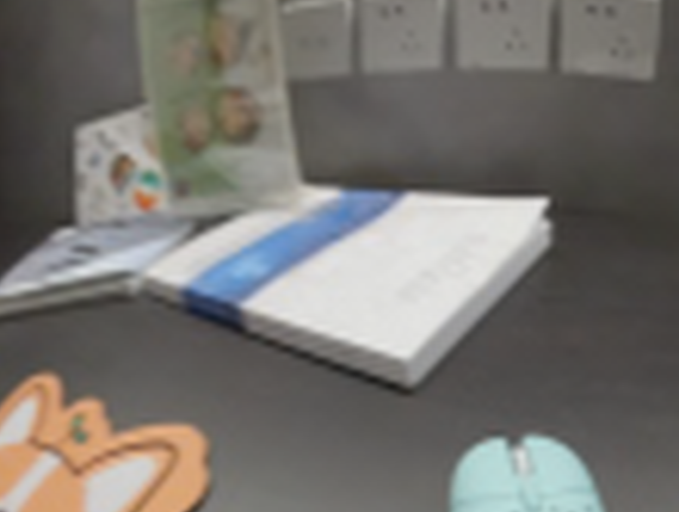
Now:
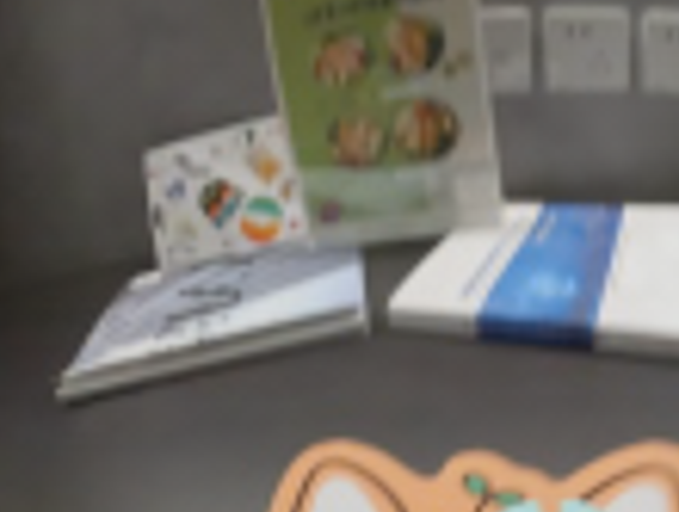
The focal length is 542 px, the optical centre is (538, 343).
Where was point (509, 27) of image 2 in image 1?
[331, 14]
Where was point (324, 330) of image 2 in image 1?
[105, 288]
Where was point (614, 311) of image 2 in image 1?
[269, 297]
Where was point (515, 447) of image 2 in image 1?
[122, 402]
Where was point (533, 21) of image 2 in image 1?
[354, 5]
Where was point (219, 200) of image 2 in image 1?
[120, 171]
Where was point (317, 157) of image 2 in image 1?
[171, 139]
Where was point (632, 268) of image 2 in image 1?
[338, 256]
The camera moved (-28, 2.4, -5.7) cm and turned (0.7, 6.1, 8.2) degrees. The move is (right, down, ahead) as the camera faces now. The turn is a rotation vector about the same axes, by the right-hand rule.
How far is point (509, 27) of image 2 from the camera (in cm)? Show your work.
Match in image 1: (331, 14)
Lens distortion: too large to triangulate
Depth ≈ 49.0 cm
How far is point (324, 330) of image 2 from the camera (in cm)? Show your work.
Match in image 1: (105, 288)
Lens distortion: too large to triangulate
Depth ≈ 39.5 cm
